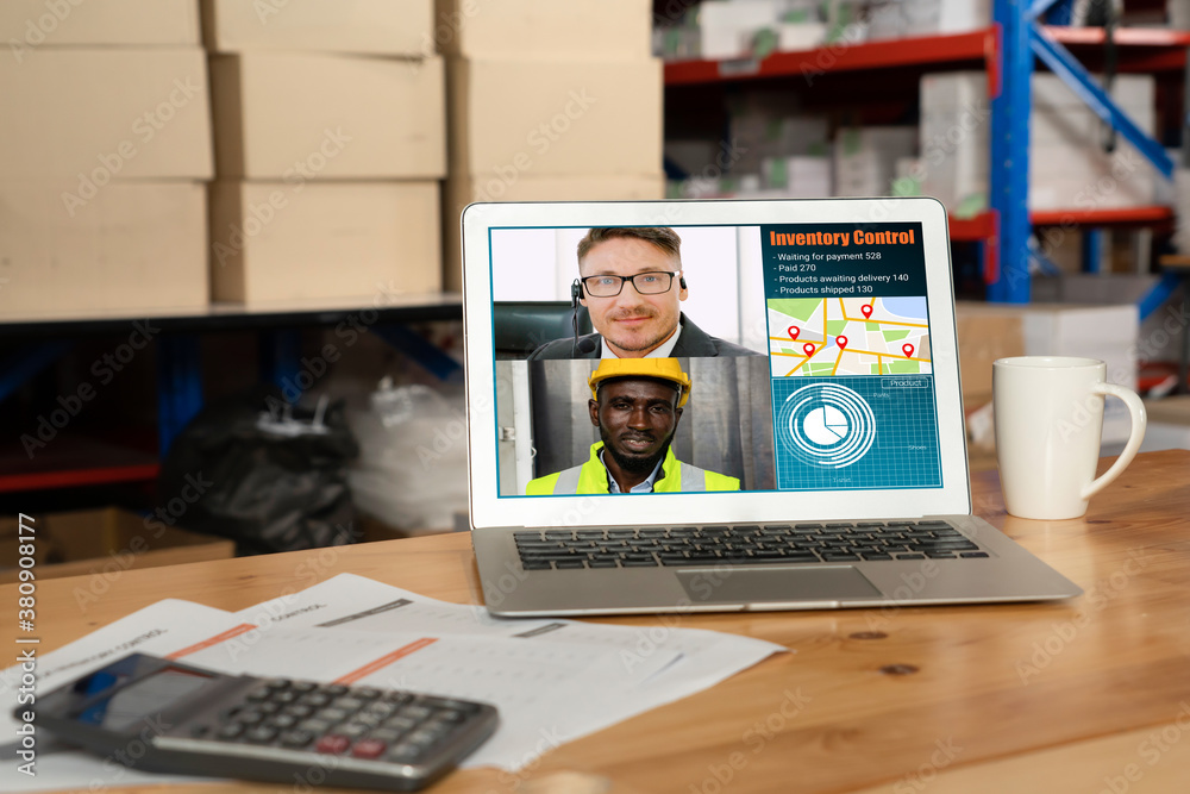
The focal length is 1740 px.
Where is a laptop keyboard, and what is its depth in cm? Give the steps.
Location: (741, 545)
Endpoints: (517, 549), (974, 542)
Apparent size = sqrt((974 - 517)^2 + (549 - 542)^2) = 457 px
Real size: about 26.7 cm
Depth = focal length * real size / apparent size = 1740 * 26.7 / 457 = 101.7 cm
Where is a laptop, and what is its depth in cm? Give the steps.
Location: (752, 412)
Endpoints: (467, 360), (1076, 588)
Apparent size = sqrt((1076 - 467)^2 + (588 - 360)^2) = 650 px
Real size: about 39.9 cm
Depth = focal length * real size / apparent size = 1740 * 39.9 / 650 = 106.8 cm
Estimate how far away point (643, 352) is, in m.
1.070
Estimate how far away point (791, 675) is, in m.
0.896
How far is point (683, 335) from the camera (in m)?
1.072
